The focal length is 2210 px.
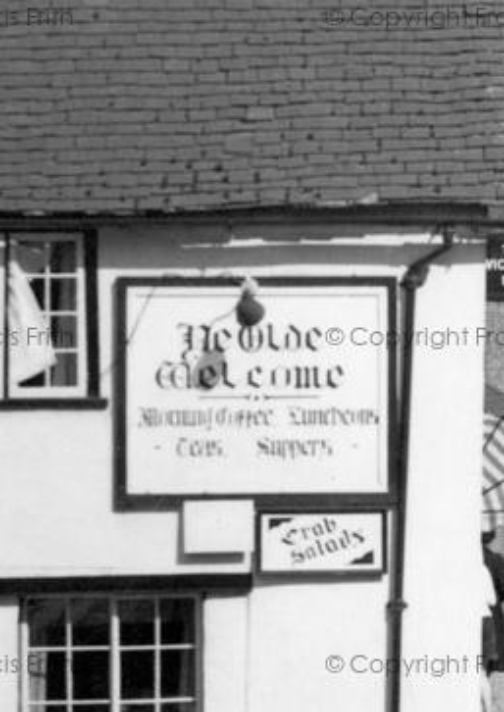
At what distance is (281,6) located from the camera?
16988 millimetres

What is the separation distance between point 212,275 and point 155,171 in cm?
86

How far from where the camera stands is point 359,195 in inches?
624

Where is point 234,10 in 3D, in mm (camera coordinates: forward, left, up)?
(16949, 135, 2651)

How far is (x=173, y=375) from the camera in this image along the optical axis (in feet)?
51.9

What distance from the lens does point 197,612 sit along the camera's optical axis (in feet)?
52.2

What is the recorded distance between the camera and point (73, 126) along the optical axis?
16287mm

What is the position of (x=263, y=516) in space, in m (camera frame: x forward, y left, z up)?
(15.85, -0.08, -1.15)

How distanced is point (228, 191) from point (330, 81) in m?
1.38

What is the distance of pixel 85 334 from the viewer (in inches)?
624

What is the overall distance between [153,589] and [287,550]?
39.2 inches

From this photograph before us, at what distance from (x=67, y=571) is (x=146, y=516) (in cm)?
68

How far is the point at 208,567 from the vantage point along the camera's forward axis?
15.8m

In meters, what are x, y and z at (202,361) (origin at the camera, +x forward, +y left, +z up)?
(15.83, 0.35, -0.04)

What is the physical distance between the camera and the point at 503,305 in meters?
44.3

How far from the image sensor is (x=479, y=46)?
55.2 feet

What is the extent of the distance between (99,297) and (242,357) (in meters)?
1.12

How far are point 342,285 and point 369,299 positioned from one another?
22 cm
